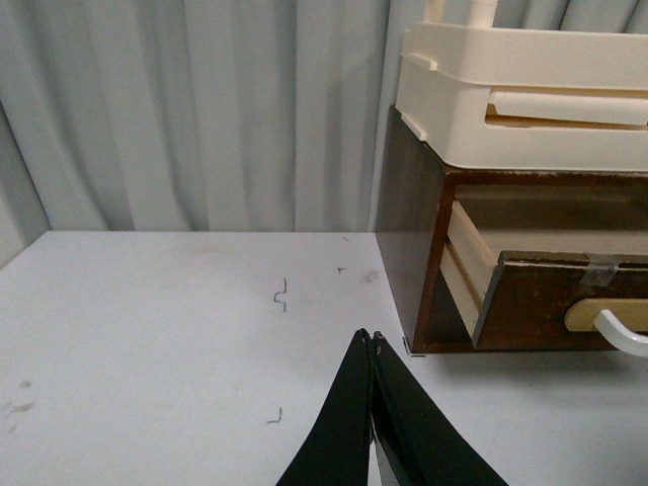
**the camera and the point at (147, 223) less than 12 inches apart?**
No

**How much distance separates the camera from the grey curtain at (183, 112)? No need to be exact.**
Roughly 22 inches

**What's the straight distance from the point at (362, 17) over to the grey curtain at (183, 112)? No need to be exact.**
Roughly 11 inches

**Depth order question: does the point at (337, 222) come after the point at (241, 130) going away from the camera?**
Yes

**In three-dimensional space, how far apart are the point at (79, 100) and the point at (146, 426)? No need to be exact.**
Roughly 17 inches

**What is the distance between the camera and the point at (146, 426)? No need to be exact.**
Roughly 14 inches

